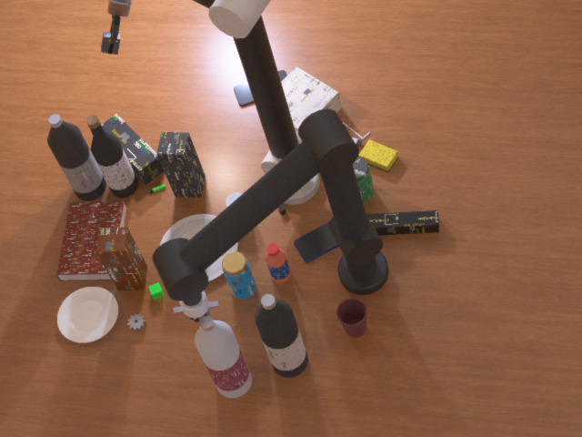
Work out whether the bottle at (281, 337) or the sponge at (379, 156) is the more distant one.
the sponge
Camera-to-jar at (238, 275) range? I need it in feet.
9.9ft
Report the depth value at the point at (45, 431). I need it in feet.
9.9ft
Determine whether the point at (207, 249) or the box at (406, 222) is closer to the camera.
the point at (207, 249)
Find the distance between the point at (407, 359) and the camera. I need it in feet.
9.8ft
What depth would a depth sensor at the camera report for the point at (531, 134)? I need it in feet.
10.7ft
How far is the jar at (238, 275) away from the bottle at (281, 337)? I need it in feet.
0.9ft
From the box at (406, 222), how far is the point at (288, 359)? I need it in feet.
1.6ft
